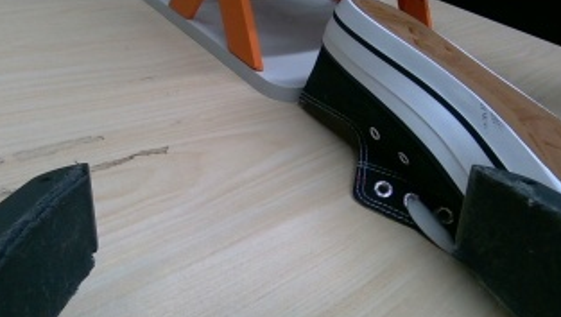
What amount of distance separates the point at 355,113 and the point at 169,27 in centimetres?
21.3

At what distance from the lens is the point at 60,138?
20.3cm

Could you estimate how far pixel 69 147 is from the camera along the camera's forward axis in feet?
0.652

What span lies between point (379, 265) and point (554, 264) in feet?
0.372

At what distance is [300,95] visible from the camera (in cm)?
28.6

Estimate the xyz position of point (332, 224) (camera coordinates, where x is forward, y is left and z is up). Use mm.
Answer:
(197, -25, -33)

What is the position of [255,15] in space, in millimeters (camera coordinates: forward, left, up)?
(400, 27, 149)

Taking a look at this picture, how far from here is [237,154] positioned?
0.225 metres

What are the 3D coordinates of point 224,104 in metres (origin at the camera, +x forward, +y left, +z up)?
(0.266, 0.039, 0.037)

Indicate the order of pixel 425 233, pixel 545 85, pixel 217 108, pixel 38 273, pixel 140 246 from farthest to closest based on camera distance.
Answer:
pixel 545 85, pixel 217 108, pixel 425 233, pixel 140 246, pixel 38 273

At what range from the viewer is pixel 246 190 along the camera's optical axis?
203mm

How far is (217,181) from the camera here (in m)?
0.203

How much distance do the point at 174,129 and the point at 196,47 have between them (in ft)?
0.417

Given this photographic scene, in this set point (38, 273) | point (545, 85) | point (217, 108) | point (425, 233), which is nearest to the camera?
point (38, 273)

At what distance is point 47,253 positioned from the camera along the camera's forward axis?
0.219 feet

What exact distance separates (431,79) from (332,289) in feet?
0.353

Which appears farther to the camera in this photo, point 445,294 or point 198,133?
point 198,133

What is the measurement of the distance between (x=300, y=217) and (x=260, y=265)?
0.123ft

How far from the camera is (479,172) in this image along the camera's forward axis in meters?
0.088

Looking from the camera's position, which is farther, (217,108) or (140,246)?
(217,108)

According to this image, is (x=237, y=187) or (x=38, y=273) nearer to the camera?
(x=38, y=273)

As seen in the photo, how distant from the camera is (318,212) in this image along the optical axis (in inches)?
7.94

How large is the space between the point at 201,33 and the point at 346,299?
25.4cm
